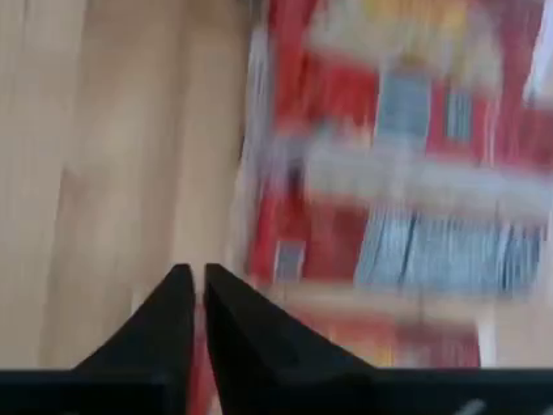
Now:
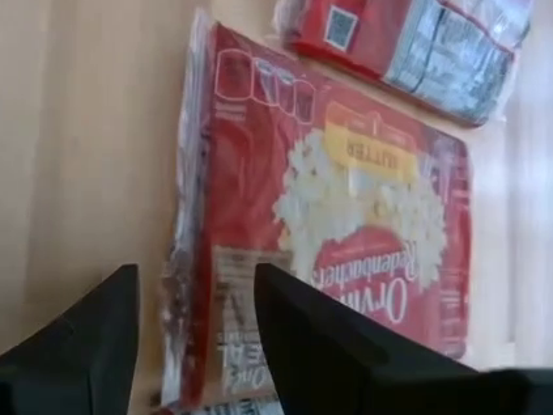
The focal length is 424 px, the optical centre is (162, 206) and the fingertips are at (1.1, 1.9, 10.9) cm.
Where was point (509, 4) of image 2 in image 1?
[520, 187]
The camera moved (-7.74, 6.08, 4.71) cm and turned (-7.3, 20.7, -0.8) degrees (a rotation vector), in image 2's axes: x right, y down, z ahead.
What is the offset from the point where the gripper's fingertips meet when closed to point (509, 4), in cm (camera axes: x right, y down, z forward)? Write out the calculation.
In image 1: (520, 187)
Lens distortion: small
With the camera's turn undone = (520, 187) rotated by (7.3, -20.7, 0.8) degrees = (315, 144)
Parallax in x = 315 - 509 = -194 px
Pixels from centre = 315 - 162 = 153 px
Depth = (focal length · move right - pixels from centre · move ahead) / parallax = (424 · (-7.74) - 153 · 4.71) / (-194) = (-3281.76 - 720.63) / (-194) = -4002.39 / (-194) = 20.6 cm
Right of the camera ≈ 17.1 cm
Down from the camera ≈ -9.9 cm
Offset = (right, down, depth) - fingertips = (17.1, -9.9, 20.6) - (1.1, 1.9, 10.9) = (16.0, -11.8, 9.7) cm
If I closed now, would that point be between the fingertips? no
